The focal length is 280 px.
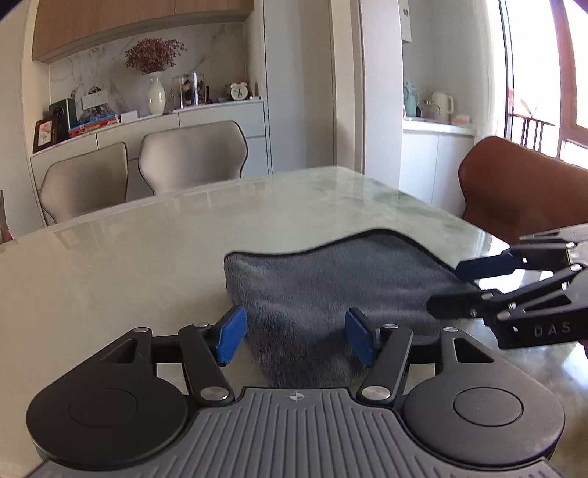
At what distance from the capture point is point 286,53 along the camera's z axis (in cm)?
110.6

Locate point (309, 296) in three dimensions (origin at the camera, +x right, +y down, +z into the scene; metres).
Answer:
(0.011, 0.036, 0.201)

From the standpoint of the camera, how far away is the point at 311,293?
0.205 meters

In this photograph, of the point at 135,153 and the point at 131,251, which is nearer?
the point at 131,251

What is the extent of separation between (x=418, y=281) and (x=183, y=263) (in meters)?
0.239

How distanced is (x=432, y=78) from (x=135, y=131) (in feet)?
7.150

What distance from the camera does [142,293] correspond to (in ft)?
0.788

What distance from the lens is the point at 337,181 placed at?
0.547 metres

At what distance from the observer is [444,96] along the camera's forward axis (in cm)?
169.6

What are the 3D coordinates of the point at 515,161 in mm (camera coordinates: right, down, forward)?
(606, -238, 543)

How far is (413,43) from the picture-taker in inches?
60.43

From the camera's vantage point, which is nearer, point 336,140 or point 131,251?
point 131,251

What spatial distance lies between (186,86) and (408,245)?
1439mm

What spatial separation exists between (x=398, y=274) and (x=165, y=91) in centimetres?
150.4

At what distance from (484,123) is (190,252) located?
6.943ft

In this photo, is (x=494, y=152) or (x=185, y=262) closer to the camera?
(x=185, y=262)

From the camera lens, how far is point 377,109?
3.762ft

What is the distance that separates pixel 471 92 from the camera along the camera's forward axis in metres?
1.485

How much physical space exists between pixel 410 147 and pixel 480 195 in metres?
0.941

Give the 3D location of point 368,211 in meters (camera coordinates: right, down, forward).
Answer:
(0.109, -0.053, 0.395)

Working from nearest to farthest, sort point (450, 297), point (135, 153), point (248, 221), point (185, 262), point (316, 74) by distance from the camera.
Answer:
1. point (450, 297)
2. point (185, 262)
3. point (248, 221)
4. point (135, 153)
5. point (316, 74)

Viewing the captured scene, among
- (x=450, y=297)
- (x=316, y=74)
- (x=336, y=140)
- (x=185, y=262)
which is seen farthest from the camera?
(x=336, y=140)

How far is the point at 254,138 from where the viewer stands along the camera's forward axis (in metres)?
1.256
